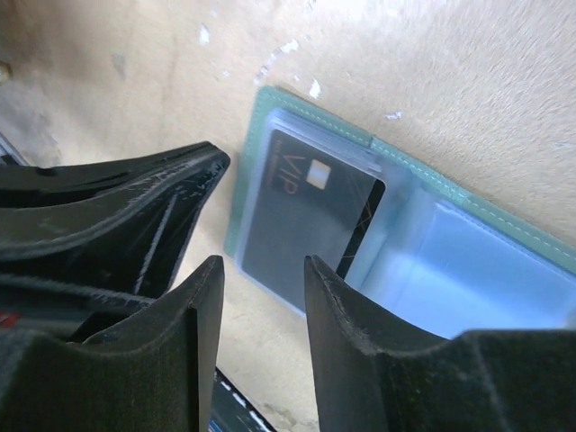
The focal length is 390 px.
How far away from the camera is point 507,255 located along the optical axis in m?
0.135

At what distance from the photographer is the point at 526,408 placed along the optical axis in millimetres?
31

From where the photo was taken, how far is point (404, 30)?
0.461ft

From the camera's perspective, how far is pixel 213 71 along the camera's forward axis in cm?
20.2

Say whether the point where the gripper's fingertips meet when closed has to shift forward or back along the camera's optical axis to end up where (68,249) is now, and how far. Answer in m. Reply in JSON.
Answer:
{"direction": "back", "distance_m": 0.020}

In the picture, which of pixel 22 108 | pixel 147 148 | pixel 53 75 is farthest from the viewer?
pixel 22 108

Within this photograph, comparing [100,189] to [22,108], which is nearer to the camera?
[100,189]

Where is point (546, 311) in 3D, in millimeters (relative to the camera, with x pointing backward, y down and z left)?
(-134, 32, -87)

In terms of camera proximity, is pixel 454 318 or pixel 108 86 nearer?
pixel 454 318

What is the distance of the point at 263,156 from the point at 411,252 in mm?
75

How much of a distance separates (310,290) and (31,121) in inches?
14.76

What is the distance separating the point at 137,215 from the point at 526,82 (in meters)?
0.147

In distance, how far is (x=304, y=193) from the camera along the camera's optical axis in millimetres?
171

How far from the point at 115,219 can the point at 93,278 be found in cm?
2.7

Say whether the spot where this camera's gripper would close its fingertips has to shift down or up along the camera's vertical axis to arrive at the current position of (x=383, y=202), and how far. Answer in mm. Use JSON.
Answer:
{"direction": "up", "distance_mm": 23}

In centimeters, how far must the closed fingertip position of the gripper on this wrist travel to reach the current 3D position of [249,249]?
5.7

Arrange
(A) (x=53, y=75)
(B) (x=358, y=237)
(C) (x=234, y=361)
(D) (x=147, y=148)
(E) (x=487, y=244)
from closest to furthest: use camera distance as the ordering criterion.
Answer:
(E) (x=487, y=244)
(B) (x=358, y=237)
(D) (x=147, y=148)
(C) (x=234, y=361)
(A) (x=53, y=75)

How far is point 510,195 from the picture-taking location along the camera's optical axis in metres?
0.138

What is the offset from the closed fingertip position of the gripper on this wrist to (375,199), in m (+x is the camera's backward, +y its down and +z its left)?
(-0.004, -0.024, -0.043)

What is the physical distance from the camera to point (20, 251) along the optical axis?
0.348 feet

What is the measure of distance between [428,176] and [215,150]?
9.7cm

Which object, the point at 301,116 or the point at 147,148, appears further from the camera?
the point at 147,148

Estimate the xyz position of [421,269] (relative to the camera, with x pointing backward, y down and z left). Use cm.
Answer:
(-15.6, 2.1, -5.2)

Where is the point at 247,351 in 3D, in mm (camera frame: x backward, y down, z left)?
(-269, 94, 28)

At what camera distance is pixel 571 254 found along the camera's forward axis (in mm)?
131

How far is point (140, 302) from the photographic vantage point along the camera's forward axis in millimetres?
169
